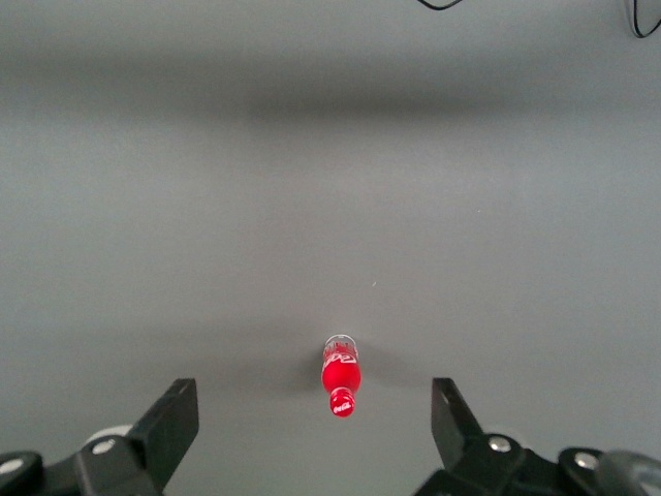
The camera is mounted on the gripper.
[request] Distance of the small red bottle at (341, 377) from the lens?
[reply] Estimated at 54.9 cm.
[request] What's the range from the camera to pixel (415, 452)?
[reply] About 66.7 cm from the camera.
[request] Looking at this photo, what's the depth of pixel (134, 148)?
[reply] The camera is 61.0 cm from pixel (134, 148).
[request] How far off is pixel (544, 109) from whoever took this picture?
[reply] Roughly 60.3 cm from the viewpoint.
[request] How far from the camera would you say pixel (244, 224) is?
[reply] That's 62.3 cm.
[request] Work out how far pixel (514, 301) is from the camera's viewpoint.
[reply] The camera is 63.3 cm from pixel (514, 301).
